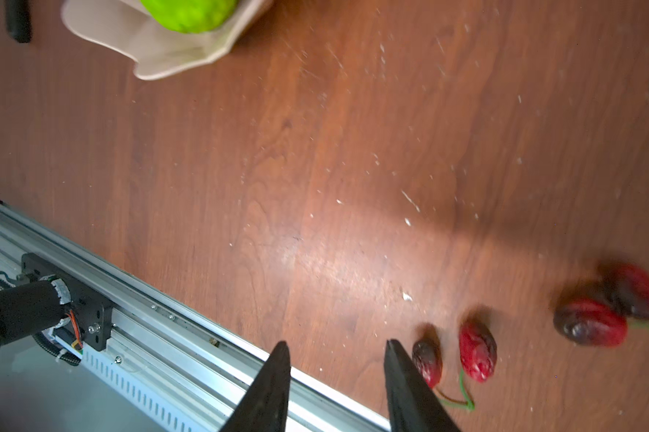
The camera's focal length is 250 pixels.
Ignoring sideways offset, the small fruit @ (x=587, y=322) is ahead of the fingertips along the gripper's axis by 3.5 cm.
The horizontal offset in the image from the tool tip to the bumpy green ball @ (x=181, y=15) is 10.7 cm left.
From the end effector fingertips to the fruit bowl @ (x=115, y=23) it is 29.3 cm.
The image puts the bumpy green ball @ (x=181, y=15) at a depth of 17.5 cm.
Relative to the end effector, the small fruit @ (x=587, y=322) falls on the right.
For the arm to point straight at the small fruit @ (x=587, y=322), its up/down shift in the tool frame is 2.6 cm down.
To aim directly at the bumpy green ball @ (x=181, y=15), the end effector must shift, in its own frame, up.
